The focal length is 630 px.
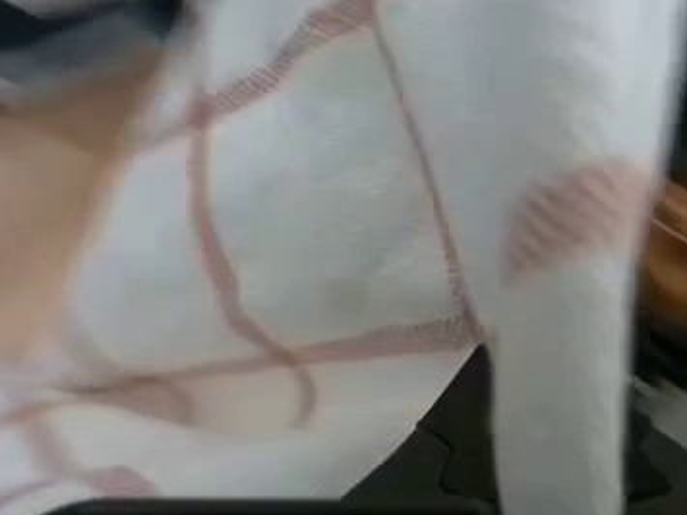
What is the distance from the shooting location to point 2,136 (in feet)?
1.63

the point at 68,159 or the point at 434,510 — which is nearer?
the point at 434,510

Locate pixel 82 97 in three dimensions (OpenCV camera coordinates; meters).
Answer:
(-0.220, -0.136, 0.574)

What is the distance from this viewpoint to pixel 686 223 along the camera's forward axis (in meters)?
1.17

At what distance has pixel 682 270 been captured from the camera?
1.17 metres

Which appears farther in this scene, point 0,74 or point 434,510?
point 0,74

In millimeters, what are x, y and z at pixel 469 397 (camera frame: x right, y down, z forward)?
(16, 18, 79)

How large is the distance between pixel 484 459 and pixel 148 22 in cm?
59.6

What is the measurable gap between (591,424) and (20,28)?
49.3 centimetres

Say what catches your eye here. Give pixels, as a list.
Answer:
- towel [560,430]

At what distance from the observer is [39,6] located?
0.45 metres

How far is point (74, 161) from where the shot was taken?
0.51m

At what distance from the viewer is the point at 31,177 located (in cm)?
47.9

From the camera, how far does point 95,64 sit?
22.16 inches

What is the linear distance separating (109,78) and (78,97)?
43 millimetres

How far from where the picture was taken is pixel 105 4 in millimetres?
508

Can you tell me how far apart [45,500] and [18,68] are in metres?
0.35
